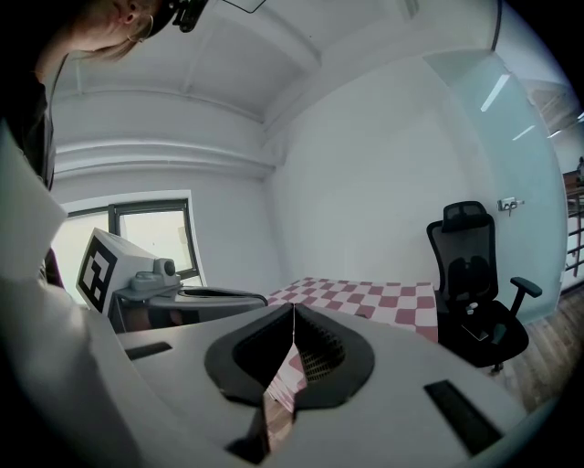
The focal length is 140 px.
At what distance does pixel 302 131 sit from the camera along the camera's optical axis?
4.646 ft

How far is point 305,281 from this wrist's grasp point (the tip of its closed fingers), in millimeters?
849

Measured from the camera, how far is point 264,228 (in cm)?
190.2

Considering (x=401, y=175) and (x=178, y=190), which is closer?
(x=401, y=175)

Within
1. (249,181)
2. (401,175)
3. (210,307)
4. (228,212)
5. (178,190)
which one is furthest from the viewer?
(249,181)

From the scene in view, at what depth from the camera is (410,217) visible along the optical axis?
894 mm

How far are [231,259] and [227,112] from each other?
2152mm

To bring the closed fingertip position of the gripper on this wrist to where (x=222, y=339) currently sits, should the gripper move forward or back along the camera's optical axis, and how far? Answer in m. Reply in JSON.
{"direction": "back", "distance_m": 0.058}

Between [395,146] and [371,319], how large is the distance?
4.084 ft

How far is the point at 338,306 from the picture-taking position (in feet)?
1.724

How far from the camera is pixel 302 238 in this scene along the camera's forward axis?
1.649 m

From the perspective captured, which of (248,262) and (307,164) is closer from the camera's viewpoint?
(307,164)

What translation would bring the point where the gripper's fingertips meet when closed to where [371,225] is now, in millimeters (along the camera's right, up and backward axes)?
(691, 134, -1006)

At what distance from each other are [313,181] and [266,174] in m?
0.779

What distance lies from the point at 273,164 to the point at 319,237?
1147 mm

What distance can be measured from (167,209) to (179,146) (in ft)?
2.529

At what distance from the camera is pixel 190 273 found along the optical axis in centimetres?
137.3

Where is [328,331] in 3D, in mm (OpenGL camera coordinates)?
(18, -50, -61)

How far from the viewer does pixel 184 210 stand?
140.6 centimetres

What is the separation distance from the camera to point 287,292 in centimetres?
78.1

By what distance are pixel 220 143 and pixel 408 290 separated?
2.262 m

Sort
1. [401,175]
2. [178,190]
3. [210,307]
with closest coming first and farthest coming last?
[210,307]
[401,175]
[178,190]

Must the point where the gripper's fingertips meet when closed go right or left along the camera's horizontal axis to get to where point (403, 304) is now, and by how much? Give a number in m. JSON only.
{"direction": "right", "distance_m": 0.413}

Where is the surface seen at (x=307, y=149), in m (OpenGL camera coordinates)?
(0.160, 0.963, -1.410)

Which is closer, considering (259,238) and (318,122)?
(318,122)

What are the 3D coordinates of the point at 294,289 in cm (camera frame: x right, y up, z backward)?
(0.3, -33.9, -81.8)

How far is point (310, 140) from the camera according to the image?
136.6cm
